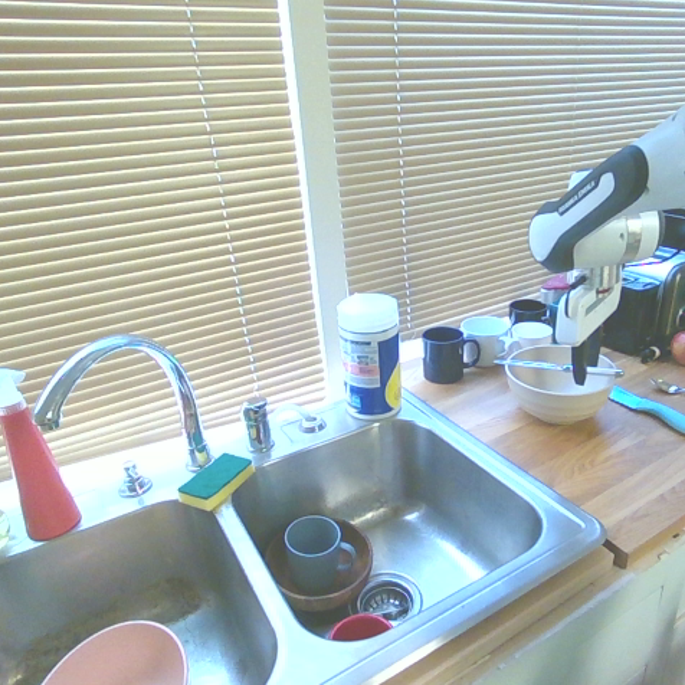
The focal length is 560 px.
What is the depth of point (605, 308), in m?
0.931
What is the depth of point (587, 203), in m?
0.654
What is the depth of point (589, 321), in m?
0.880
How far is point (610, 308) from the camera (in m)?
0.955
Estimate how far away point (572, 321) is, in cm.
84.3
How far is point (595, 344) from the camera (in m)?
0.970
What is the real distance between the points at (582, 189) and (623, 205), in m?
0.066
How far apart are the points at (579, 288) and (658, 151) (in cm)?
31.7
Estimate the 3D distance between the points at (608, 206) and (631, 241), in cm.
14.6
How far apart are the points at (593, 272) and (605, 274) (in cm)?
1.8
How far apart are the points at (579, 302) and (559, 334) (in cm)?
5.7
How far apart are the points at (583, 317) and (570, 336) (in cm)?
3.6
